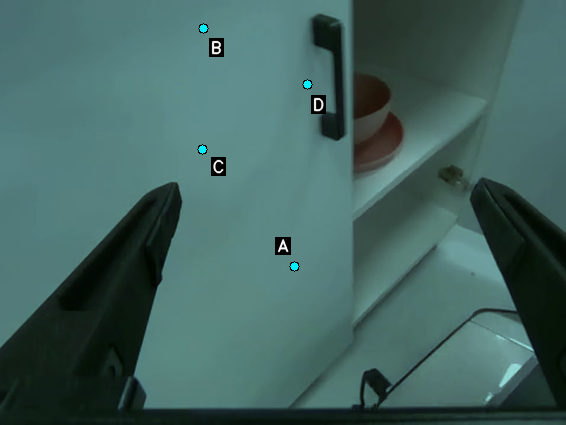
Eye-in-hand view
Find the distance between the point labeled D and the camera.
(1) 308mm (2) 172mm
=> 1
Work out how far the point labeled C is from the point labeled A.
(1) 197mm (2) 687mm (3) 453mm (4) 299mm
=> 1
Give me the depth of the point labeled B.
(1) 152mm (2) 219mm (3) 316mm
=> 2
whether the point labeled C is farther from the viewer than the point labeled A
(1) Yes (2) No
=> 2
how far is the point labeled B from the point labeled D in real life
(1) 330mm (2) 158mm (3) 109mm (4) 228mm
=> 3
